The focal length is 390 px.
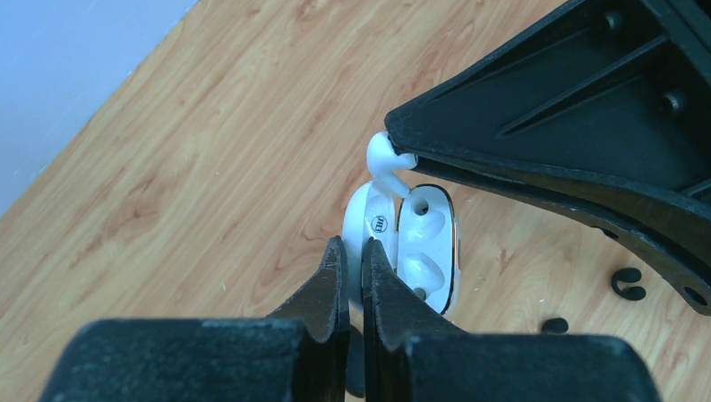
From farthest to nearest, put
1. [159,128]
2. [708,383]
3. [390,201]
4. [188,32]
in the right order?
[188,32]
[159,128]
[708,383]
[390,201]

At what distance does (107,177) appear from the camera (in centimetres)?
45.4

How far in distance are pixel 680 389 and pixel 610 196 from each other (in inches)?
11.44

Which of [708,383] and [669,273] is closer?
[669,273]

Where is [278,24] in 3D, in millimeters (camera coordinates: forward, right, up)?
(484, -97, 220)

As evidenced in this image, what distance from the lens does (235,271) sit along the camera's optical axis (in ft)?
1.268

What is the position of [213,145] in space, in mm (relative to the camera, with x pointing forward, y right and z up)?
(441, -161, 63)

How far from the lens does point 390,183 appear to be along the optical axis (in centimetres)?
14.7

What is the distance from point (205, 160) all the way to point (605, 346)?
450 millimetres

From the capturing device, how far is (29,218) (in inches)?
17.97

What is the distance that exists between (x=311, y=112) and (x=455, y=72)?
0.162 metres

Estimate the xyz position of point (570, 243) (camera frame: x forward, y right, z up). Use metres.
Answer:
(0.336, 0.189, -0.037)

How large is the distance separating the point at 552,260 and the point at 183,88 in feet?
1.485

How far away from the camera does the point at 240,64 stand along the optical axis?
47.3 centimetres

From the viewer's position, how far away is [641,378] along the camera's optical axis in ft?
0.102

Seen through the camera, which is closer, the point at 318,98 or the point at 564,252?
the point at 564,252

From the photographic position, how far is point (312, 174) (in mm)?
406

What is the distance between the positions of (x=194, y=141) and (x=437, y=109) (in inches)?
15.24

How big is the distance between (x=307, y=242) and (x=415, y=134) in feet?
0.893

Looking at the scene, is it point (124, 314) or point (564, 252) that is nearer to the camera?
point (564, 252)

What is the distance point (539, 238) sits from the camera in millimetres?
342

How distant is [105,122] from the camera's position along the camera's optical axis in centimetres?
48.4

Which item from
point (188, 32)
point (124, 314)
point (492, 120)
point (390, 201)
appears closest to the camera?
point (492, 120)
